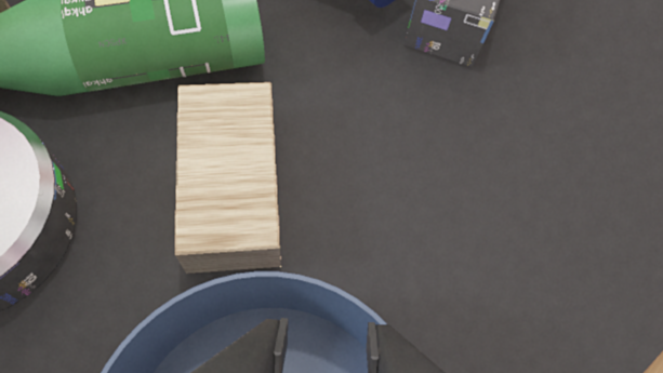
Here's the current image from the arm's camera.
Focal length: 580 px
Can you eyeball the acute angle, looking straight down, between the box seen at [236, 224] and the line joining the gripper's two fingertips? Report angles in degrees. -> ~82 deg
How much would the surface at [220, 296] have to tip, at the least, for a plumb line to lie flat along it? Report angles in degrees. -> ~0 deg
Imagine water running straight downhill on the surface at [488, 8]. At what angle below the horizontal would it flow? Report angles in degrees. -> ~0 deg
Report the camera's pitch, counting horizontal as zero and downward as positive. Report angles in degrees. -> ~66 deg
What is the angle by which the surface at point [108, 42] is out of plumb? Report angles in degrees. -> ~46 deg
